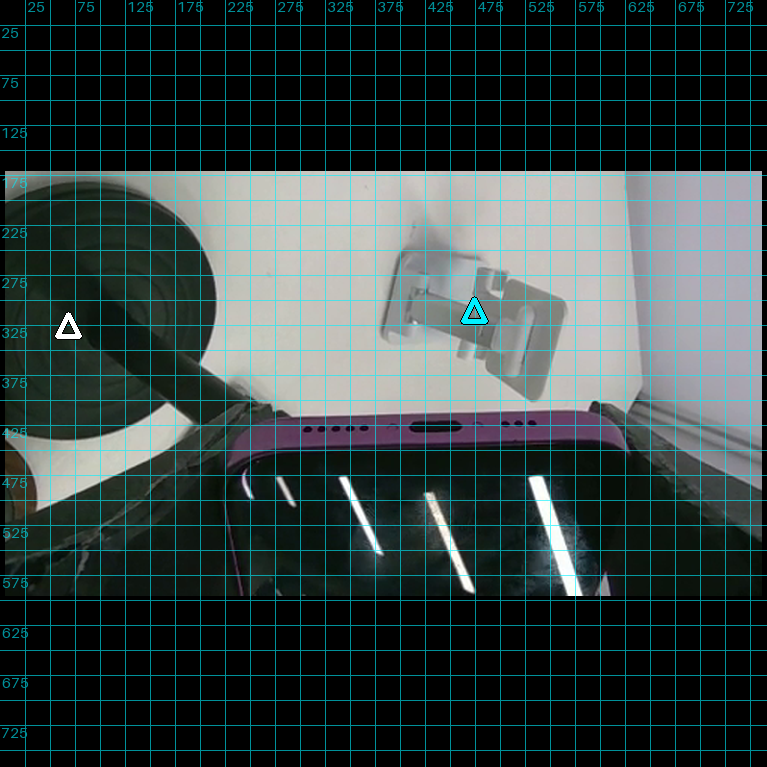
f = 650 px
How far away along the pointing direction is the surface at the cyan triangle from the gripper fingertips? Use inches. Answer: 7.7 inches
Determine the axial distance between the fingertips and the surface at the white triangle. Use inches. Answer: 3.5 inches
